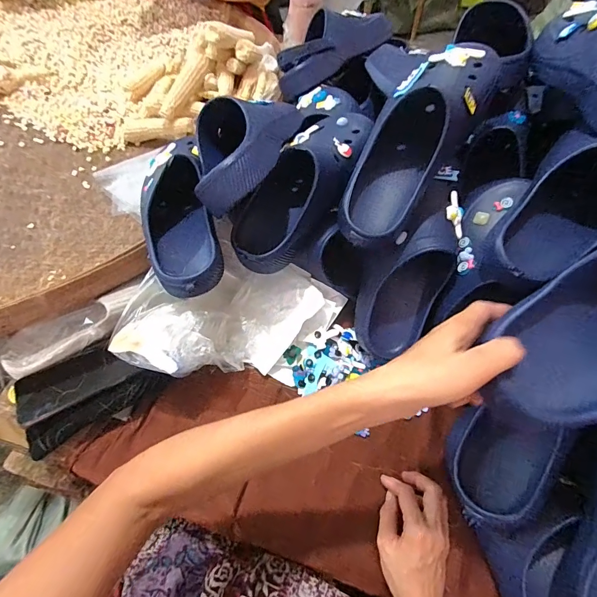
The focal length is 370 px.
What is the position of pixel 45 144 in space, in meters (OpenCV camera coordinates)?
(-0.528, -0.321, 0.780)

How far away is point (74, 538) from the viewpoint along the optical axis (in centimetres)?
25.0

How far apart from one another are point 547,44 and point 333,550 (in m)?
0.724

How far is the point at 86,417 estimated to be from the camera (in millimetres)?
484

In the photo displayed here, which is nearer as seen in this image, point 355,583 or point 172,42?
point 355,583

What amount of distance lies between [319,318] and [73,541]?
393mm

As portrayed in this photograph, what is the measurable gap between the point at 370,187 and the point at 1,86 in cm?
88.7

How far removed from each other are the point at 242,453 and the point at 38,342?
425 mm

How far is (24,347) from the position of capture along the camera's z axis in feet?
1.756

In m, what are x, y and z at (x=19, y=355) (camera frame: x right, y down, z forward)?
(-0.391, 0.080, 0.523)

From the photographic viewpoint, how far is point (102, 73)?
2.868 ft

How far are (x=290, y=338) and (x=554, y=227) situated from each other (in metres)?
0.353

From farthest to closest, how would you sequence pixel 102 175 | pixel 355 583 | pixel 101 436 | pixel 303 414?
pixel 102 175, pixel 101 436, pixel 355 583, pixel 303 414

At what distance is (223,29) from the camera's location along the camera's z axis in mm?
706

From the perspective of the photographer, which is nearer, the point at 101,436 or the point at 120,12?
the point at 101,436

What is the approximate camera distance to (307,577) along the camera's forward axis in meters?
0.493

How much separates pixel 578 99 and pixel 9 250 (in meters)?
0.872

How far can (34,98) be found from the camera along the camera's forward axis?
83.0 cm

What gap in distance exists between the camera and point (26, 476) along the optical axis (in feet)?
1.706

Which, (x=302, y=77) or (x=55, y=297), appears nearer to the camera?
(x=55, y=297)

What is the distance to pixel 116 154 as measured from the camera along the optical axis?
78.5 cm

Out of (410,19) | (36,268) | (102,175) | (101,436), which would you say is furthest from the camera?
(410,19)

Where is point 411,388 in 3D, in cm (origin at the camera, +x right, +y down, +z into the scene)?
(7.9, 6.4, 26.3)
